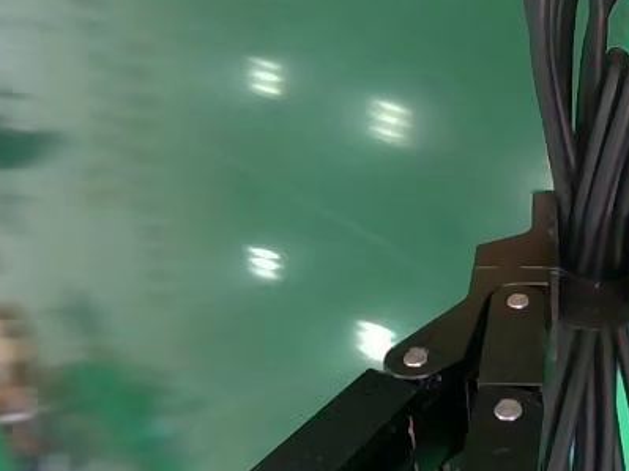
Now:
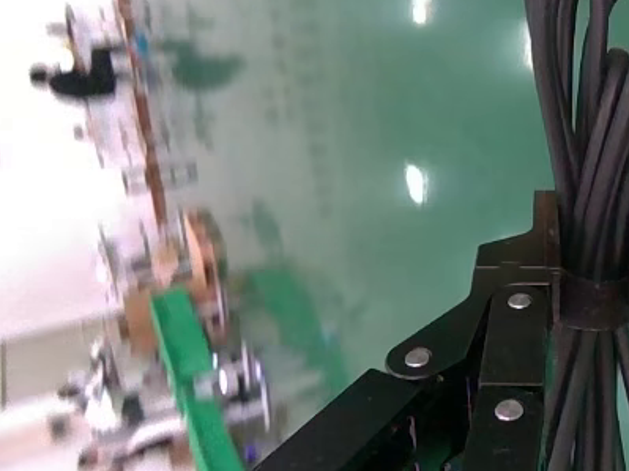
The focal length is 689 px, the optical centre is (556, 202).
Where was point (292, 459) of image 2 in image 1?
on the gripper
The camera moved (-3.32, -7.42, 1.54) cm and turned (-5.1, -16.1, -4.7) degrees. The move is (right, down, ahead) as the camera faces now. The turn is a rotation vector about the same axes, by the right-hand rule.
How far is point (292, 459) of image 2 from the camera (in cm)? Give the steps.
In image 1: it moves with the camera, so can't triangulate
Estimated depth ≈ 8.8 cm
